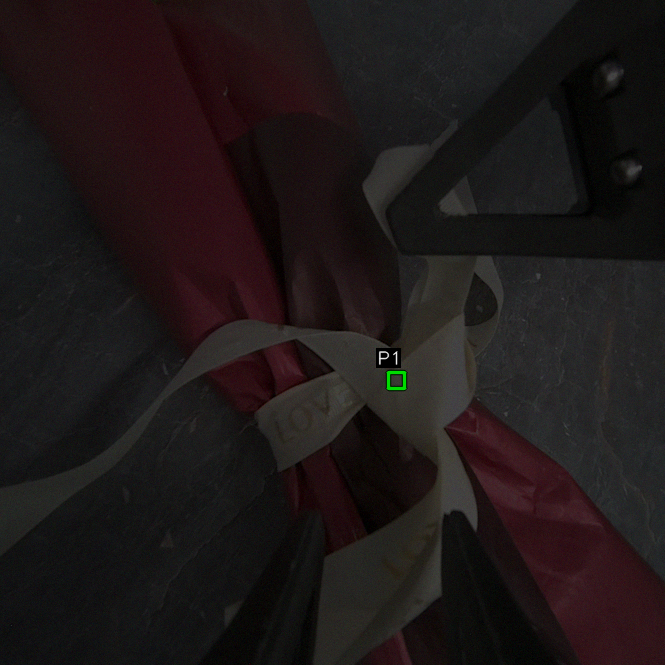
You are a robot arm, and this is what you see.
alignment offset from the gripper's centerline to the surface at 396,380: 0.6 centimetres to the right, then 1.6 centimetres up
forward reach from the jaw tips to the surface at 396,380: 4.1 centimetres
